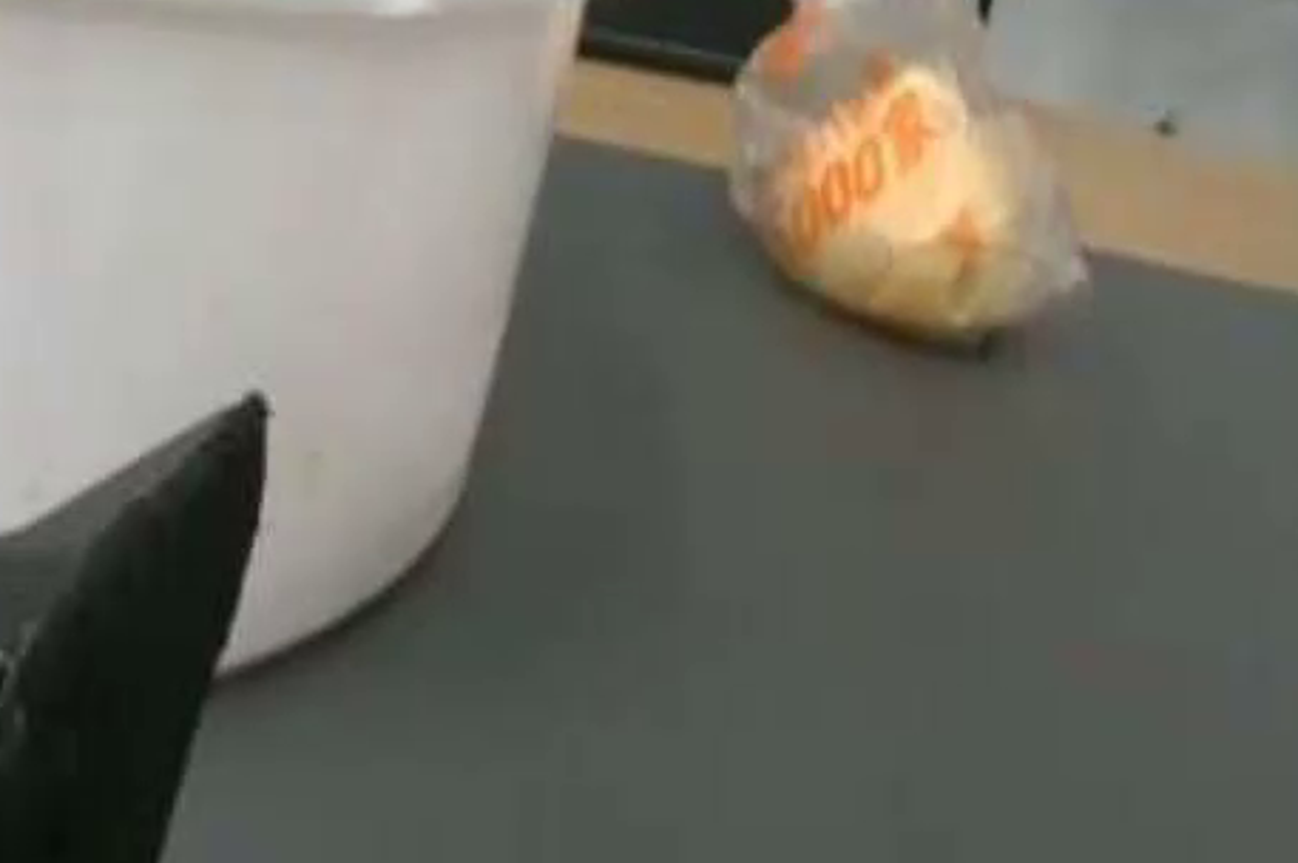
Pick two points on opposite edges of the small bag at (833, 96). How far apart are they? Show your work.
Actual size ≈ 7.7 cm
Edge pixels: (735, 145), (977, 26)
Size in the image = √((977 − 735)² + (145 − 26)²) = 270 px
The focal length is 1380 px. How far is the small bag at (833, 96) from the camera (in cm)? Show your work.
Depth = focal length × actual size ÷ size in the image = 1380 × 7.7 ÷ 270 = 39.4 cm
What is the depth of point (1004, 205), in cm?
38.6
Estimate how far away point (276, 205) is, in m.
0.181
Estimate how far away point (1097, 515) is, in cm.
33.8
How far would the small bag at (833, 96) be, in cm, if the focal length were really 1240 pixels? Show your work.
Depth = focal length × actual size ÷ size in the image = 1240 × 7.7 ÷ 270 = 35.4 cm
